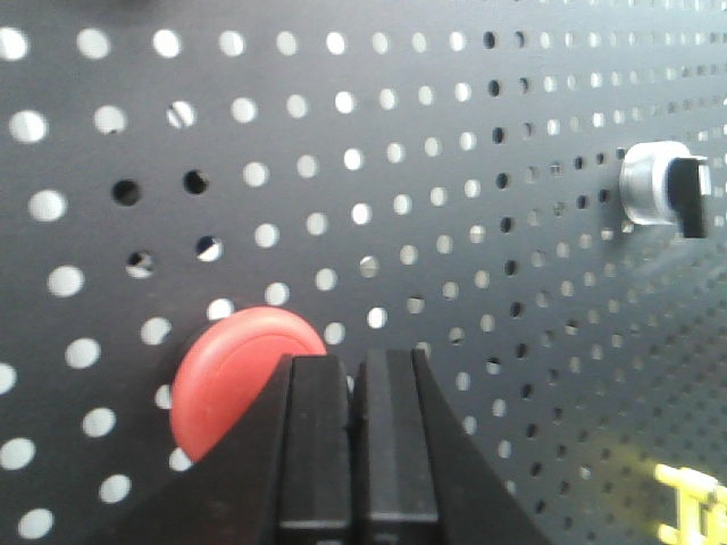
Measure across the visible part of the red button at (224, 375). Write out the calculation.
Real span ≈ 3.6 cm
Edges: (172, 421), (296, 315)
Span in pixels = √((296 - 172)² + (421 - 315)²) = 163 px
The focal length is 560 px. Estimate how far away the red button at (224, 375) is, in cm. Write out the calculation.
Depth = focal length · real span / span in pixels = 560 · 3.6 / 163 = 12.4 cm
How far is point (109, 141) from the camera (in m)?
0.123
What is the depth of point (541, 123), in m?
0.211
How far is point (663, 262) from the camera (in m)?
0.277
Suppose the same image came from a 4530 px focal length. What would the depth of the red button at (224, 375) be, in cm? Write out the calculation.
Depth = focal length · real span / span in pixels = 4530 · 3.6 / 163 = 100.0 cm
